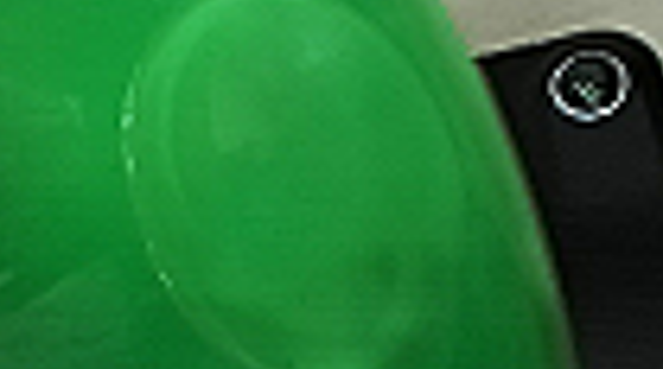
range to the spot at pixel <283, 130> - 17.3 cm
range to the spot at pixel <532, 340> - 10.6 cm
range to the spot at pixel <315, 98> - 16.9 cm
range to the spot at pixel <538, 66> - 44.7 cm
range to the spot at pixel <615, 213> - 40.1 cm
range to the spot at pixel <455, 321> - 14.3 cm
